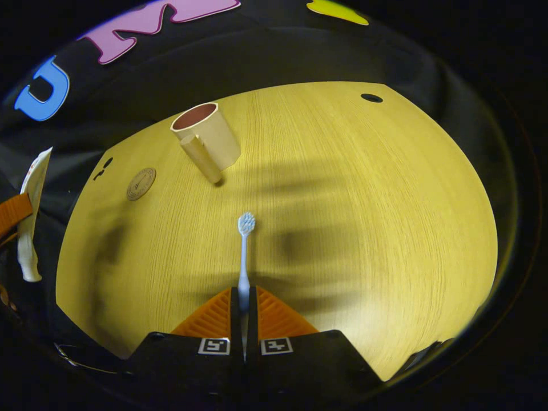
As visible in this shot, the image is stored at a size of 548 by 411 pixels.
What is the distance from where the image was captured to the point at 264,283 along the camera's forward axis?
0.609ft

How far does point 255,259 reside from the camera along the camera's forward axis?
202 mm

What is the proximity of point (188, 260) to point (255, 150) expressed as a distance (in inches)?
8.57

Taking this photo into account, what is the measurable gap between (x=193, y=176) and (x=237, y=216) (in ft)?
0.428

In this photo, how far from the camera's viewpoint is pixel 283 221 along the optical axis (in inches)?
8.66

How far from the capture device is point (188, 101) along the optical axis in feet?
1.349

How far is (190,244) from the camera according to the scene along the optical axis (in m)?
0.226

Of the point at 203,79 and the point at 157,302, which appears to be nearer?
the point at 157,302

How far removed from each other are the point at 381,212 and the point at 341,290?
11.5 centimetres

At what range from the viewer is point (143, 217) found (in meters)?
0.268

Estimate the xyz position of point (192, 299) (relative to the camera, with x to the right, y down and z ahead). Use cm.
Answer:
(-9.7, 13.5, 18.6)

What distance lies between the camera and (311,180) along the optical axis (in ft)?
0.796

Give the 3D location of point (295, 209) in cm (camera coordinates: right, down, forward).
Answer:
(2.7, 0.5, 22.6)

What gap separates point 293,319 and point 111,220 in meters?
0.418

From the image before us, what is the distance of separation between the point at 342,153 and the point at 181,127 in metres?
0.252

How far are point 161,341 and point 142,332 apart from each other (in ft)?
0.761

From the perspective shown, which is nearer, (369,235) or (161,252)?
(369,235)

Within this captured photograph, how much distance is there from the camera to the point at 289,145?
284 millimetres

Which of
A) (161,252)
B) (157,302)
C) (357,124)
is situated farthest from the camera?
(357,124)

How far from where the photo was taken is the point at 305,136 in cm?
28.8

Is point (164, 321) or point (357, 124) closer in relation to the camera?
point (164, 321)

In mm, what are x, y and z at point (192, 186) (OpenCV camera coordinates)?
(-132, -36, 279)

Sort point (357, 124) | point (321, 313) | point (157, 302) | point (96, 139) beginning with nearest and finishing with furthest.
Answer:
point (321, 313)
point (157, 302)
point (357, 124)
point (96, 139)
